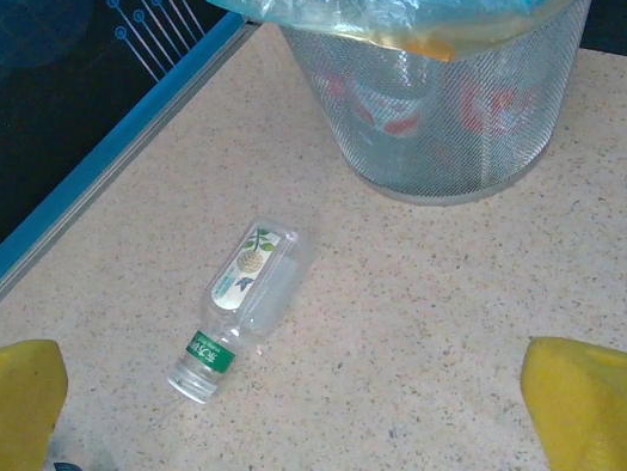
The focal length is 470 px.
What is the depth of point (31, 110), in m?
0.61
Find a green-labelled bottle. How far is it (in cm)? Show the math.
Pixel: (249, 310)
Edge pixels: (182, 394), (293, 230)
Size in pixels = √((293 - 182)² + (394 - 230)²) = 198 px
True size ≈ 16.2 cm
Depth = focal length · true size / size in pixels = 470 · 16.2 / 198 = 38.5 cm
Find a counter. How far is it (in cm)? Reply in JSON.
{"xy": [438, 316], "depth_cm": 38.1}
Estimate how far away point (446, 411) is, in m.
0.34
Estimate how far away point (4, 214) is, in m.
0.64
